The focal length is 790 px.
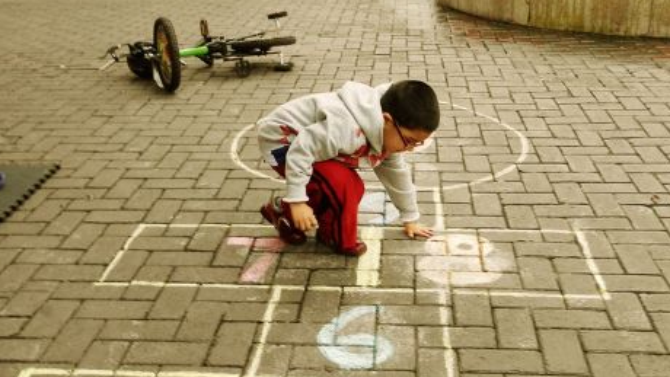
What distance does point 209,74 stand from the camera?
774cm

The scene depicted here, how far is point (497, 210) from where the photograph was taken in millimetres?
4605

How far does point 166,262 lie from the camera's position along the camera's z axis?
4107mm

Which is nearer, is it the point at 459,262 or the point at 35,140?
the point at 459,262

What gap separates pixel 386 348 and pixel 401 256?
0.84 meters

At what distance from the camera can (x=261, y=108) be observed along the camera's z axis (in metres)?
6.63

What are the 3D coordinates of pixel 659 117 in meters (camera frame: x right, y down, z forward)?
(2.55, -0.56, 6.13)

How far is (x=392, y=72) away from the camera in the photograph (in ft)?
25.2

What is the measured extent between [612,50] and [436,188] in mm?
4194

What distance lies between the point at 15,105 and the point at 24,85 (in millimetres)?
717

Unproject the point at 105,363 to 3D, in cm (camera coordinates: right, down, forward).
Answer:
(-95, 72, 329)

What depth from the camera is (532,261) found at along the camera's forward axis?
4.02 meters

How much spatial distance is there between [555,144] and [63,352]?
145 inches

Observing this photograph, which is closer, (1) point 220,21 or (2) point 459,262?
(2) point 459,262

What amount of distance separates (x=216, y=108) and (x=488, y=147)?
7.79ft

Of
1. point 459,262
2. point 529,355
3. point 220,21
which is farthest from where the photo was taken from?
point 220,21

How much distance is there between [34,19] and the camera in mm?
10751

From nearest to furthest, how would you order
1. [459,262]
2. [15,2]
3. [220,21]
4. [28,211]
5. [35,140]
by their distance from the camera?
[459,262] → [28,211] → [35,140] → [220,21] → [15,2]

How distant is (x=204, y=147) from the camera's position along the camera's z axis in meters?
5.73

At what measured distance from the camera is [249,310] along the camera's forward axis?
3.65 m

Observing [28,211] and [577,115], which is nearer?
[28,211]

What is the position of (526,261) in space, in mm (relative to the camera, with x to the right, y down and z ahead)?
(984, 374, 4023)

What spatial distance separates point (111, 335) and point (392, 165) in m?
1.64
